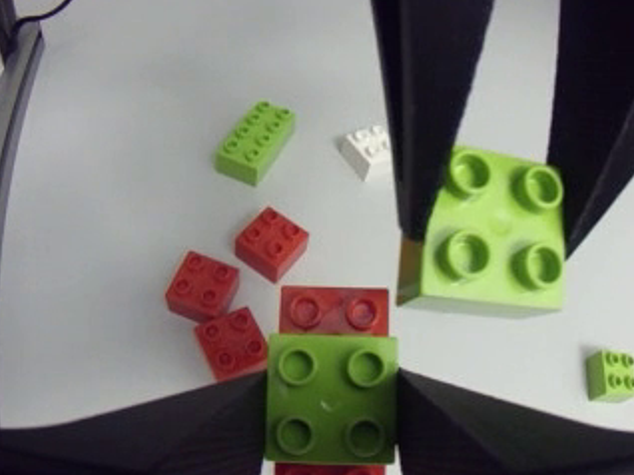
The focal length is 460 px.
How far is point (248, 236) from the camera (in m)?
0.252
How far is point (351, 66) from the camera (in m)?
0.397
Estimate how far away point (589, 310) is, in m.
0.302
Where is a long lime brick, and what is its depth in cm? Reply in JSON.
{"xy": [258, 140], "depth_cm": 29.2}
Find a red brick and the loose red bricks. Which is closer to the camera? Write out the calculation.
Red brick: at (337, 306), depth: about 12.8 cm
Loose red bricks: at (232, 344), depth: about 22.1 cm
Comparison: 12.8 < 22.1
Answer: red brick
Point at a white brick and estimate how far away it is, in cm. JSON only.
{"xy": [365, 150], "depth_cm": 31.0}
